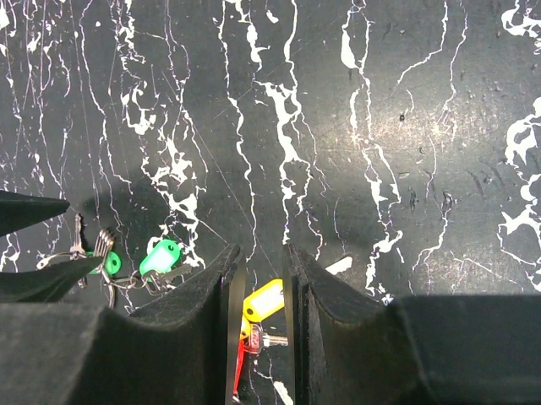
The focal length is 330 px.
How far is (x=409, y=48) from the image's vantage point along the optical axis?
0.724 feet

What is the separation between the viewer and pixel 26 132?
336mm

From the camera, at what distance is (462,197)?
0.718ft

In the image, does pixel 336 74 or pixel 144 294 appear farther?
pixel 144 294

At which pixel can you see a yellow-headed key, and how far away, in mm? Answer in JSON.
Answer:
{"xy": [264, 300], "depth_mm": 268}

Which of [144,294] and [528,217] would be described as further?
[144,294]

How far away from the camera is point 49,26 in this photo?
315 mm

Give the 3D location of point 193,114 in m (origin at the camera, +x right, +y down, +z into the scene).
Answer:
(-0.065, -0.076, 0.275)

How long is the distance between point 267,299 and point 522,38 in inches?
9.66

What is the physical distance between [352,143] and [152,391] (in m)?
0.216

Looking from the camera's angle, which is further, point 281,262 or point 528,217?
point 281,262

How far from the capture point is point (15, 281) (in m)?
0.215

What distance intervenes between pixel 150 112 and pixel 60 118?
105mm

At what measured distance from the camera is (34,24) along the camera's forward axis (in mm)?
320

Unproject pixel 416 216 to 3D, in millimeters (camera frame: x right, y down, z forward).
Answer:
(100, 7, 229)

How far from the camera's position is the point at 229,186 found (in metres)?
0.271

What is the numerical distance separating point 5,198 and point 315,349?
0.285 meters

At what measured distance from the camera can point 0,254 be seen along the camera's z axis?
0.366 metres
